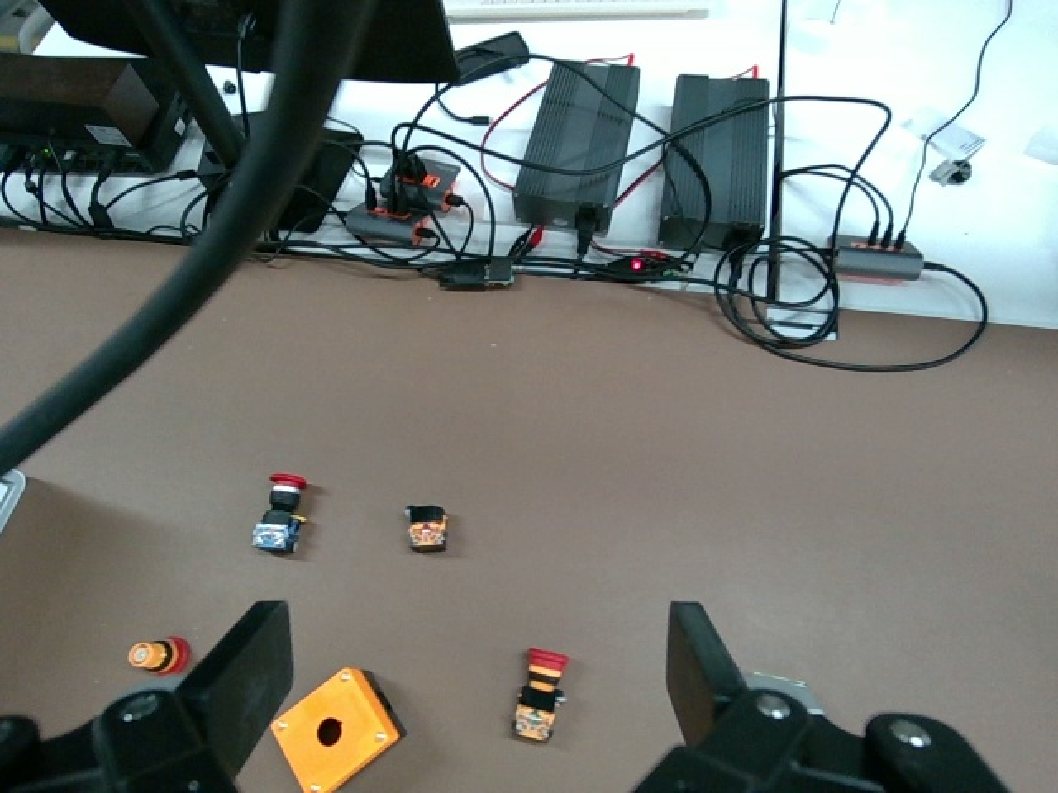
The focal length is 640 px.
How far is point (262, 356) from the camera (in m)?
0.767
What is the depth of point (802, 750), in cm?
9.7
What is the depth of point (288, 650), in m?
0.151
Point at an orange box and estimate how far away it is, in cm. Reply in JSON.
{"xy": [339, 732], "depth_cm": 53.6}
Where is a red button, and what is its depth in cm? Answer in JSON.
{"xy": [541, 694], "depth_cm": 56.2}
